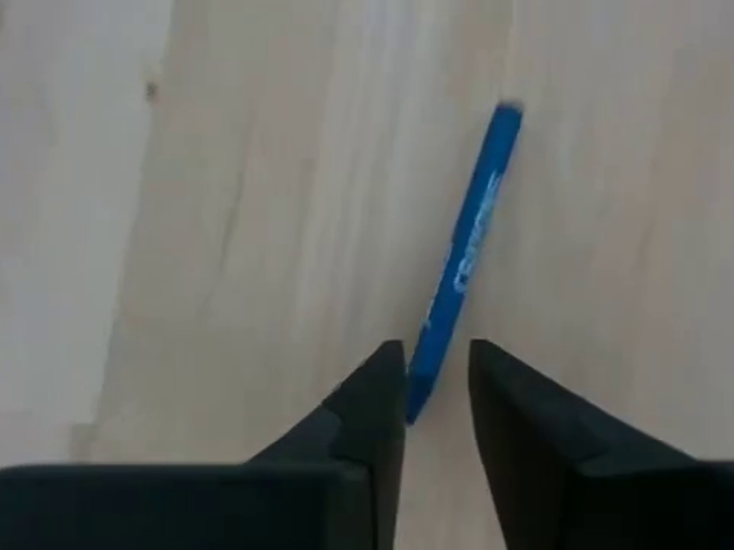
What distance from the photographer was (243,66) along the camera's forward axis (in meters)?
0.14

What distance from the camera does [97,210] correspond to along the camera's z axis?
0.443 ft

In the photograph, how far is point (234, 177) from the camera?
13.4 cm

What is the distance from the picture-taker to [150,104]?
0.14 m

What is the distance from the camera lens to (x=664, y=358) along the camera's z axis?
0.12 meters

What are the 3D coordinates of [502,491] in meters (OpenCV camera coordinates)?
(0.023, 0.037, 0.083)

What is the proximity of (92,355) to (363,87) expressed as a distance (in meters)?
0.10

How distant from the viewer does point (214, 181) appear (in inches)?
5.27

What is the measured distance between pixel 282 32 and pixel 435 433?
0.375 feet

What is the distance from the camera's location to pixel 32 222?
0.14m

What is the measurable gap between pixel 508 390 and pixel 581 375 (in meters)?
0.06

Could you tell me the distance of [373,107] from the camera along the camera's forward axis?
133 millimetres

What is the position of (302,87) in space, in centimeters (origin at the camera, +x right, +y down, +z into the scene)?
(-1.7, -5.0, 13.4)

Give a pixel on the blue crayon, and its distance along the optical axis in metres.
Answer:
(462, 255), 0.124 metres

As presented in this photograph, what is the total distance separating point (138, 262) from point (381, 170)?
0.07m
